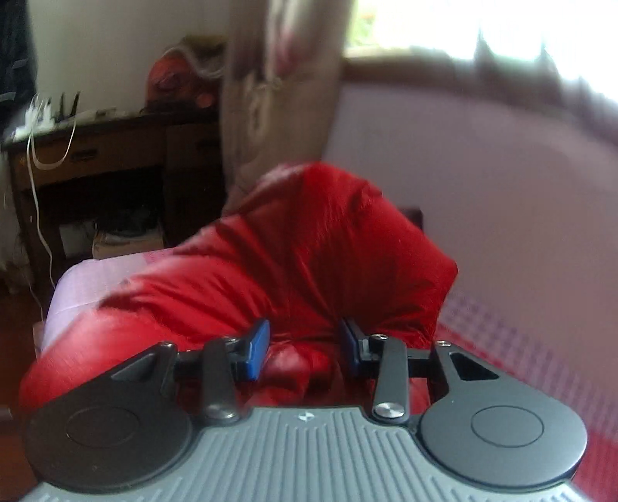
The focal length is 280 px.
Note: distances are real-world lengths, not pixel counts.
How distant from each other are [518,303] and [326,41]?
0.686 metres

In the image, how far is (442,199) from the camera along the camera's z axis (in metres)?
0.443

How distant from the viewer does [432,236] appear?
47.4cm

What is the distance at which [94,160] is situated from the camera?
0.698 meters

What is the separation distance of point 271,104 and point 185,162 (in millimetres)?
359

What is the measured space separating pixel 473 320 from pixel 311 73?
639 millimetres

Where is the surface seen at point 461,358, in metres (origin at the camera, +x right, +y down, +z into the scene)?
(0.052, 0.031, 0.077)

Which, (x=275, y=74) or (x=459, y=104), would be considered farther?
(x=275, y=74)

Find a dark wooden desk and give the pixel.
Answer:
(104, 154)

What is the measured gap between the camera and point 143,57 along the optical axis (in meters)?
0.932

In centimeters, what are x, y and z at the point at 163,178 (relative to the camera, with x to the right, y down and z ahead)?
(-44.4, -26.5, 81.4)

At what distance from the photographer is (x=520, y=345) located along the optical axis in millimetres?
311

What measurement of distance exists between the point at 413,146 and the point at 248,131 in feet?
1.281

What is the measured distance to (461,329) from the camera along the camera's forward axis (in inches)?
13.88

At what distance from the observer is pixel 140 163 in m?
0.777

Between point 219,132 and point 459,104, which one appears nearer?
point 459,104

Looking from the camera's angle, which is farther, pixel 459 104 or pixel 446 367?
pixel 459 104

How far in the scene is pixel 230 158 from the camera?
0.728 meters

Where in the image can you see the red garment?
(297, 247)
